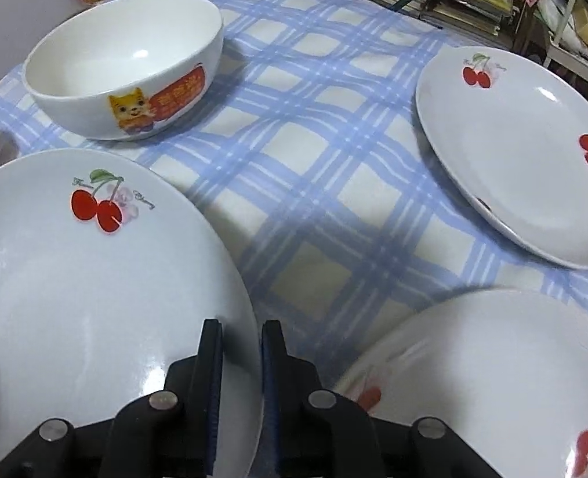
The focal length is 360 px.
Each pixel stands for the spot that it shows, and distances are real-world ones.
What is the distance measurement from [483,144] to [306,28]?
169mm

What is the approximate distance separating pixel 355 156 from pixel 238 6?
0.211 m

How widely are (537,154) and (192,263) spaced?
242 mm

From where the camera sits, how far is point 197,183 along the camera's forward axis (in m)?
0.192

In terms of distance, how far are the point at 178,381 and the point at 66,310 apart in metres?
0.091

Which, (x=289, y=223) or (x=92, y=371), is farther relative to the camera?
(x=289, y=223)

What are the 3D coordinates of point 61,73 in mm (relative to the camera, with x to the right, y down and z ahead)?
(-162, -121, 197)

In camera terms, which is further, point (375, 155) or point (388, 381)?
point (375, 155)

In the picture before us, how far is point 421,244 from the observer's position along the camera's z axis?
18.0 centimetres

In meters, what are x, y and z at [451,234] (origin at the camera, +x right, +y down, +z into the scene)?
(0.087, -0.003, 0.183)

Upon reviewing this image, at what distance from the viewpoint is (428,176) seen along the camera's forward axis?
7.83 inches

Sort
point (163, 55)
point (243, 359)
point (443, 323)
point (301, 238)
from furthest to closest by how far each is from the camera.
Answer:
1. point (163, 55)
2. point (301, 238)
3. point (443, 323)
4. point (243, 359)

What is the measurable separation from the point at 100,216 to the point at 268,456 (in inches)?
5.15

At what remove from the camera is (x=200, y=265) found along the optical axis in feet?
0.418

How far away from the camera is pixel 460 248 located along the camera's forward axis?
0.179 metres

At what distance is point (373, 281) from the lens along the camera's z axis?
17.1 centimetres

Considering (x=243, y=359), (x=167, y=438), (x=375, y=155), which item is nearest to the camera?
(x=167, y=438)

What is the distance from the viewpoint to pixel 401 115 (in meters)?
0.214

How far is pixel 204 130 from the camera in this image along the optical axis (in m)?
0.214

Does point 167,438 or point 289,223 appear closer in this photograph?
point 167,438

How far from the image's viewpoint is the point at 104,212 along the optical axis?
5.48 inches

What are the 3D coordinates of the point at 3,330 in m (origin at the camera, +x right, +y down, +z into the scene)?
(-0.142, 0.047, 0.130)

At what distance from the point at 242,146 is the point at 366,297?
108mm
